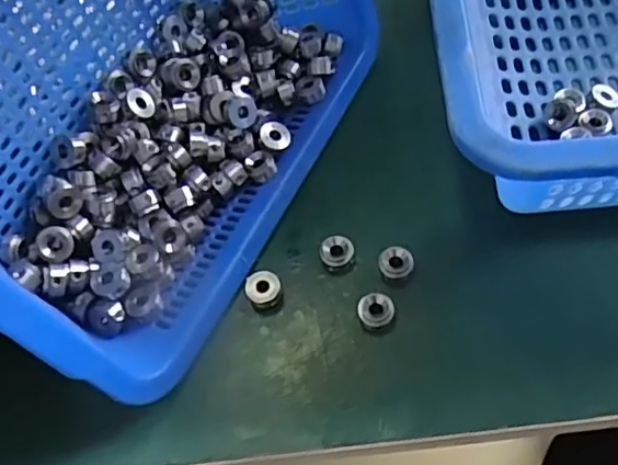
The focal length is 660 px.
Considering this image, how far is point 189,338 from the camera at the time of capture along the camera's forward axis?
357 mm

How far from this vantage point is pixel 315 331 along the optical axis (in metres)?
0.36

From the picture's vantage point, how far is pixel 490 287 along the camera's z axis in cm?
37.5

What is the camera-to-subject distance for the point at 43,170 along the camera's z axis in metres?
0.38

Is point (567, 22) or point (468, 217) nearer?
point (468, 217)

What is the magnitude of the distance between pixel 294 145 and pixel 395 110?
7.2 cm

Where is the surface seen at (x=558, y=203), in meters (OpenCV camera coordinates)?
(0.138, -0.016, 0.364)

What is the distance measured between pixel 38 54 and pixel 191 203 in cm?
12.0

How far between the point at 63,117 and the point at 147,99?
0.05m

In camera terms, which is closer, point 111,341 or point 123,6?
point 111,341

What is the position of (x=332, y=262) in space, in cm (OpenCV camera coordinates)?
(1.4, 1.8, 38.4)

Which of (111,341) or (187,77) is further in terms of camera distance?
(187,77)

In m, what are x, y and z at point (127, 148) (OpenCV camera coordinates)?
(-0.108, -0.050, 0.391)

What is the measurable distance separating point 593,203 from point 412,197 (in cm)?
10.0

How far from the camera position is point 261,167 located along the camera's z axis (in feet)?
1.34

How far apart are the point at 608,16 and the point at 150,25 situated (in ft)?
1.04

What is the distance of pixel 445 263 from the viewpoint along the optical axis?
0.38 meters

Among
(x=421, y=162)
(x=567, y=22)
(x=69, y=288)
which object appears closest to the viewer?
(x=69, y=288)

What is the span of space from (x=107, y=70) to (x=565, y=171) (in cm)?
27.7

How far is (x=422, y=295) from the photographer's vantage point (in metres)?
0.38

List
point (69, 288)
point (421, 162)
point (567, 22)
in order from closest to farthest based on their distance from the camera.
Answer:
point (69, 288), point (421, 162), point (567, 22)

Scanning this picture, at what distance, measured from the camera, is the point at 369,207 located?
1.314 feet

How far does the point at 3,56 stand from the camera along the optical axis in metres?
0.36
